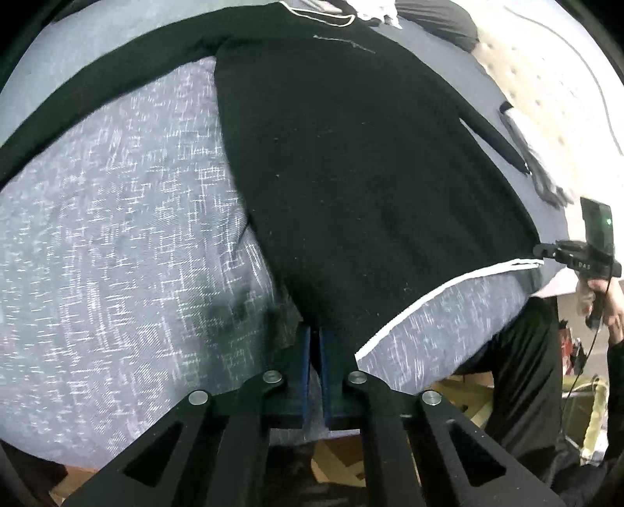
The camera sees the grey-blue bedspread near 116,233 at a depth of 14.1 cm.
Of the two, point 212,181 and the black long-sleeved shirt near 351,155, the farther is the black long-sleeved shirt near 351,155.
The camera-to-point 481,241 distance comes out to 24.7 cm.
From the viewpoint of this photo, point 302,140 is 20.9 cm away.
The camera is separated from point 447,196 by 24.8 cm.
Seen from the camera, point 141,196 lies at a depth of 15.6 cm.
